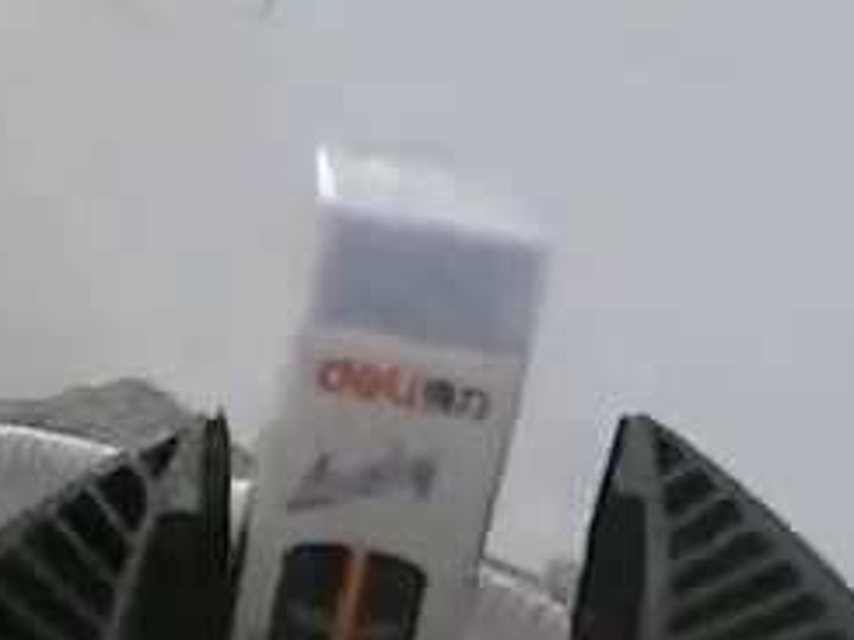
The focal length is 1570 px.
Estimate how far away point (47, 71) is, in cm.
65.7
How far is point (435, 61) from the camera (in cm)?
50.3
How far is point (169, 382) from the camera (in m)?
0.643
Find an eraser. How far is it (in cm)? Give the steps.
Pixel: (397, 526)
Endpoints: (242, 562), (465, 609)
Size in pixels = √((465 − 242)² + (609 − 562)²) = 228 px
Actual size ≈ 1.7 cm
Depth = focal length × actual size ÷ size in pixels = 1570 × 1.7 ÷ 228 = 11.7 cm
